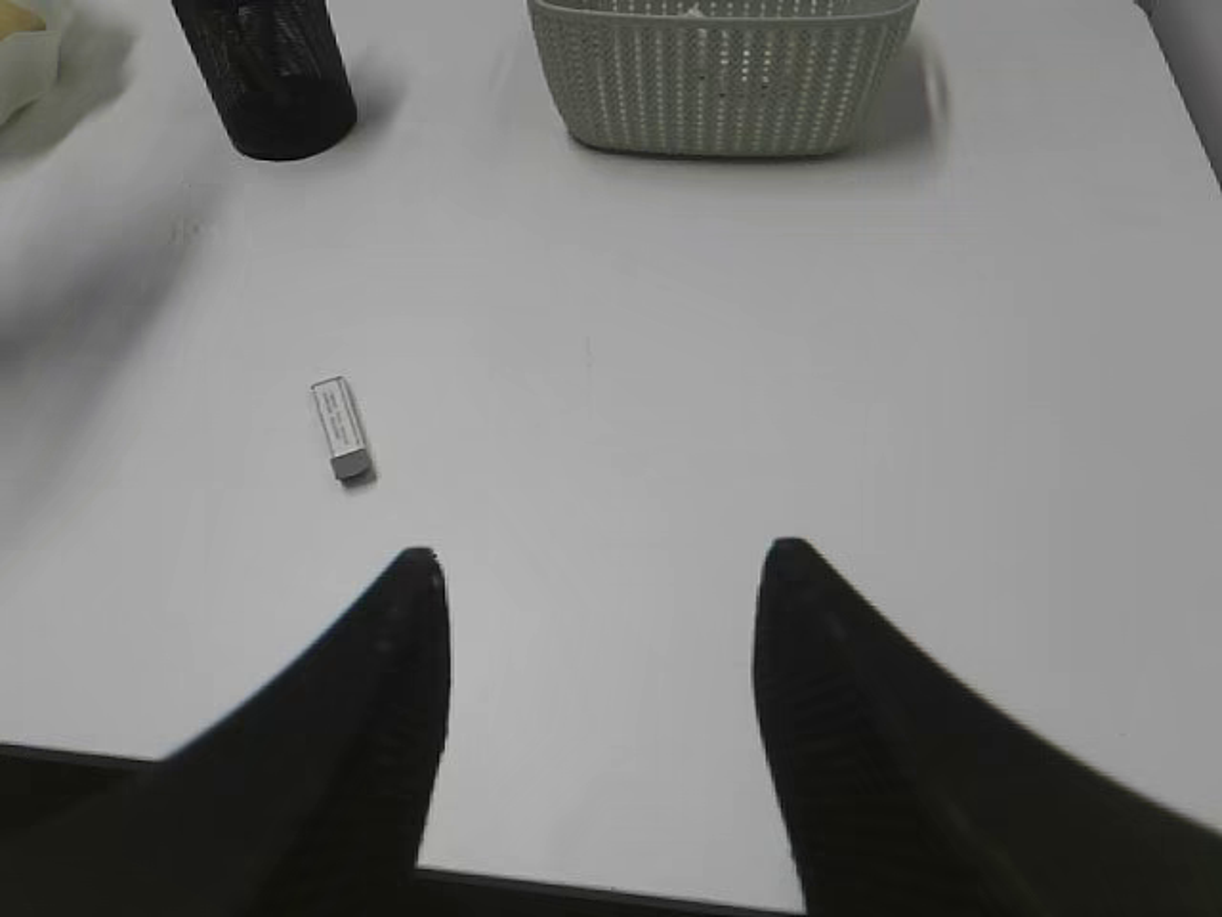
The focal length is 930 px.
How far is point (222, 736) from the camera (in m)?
0.077
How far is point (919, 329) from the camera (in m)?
0.426
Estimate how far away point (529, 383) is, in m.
0.417
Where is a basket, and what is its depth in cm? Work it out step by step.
Pixel: (673, 77)
Endpoints: (547, 78), (881, 78)
Size in the image = 881 − 547 = 334 px
Actual size ≈ 16.8 cm
Distance from the camera = focal length × actual size ÷ size in the image = 930 × 16.8 ÷ 334 = 46.8 cm
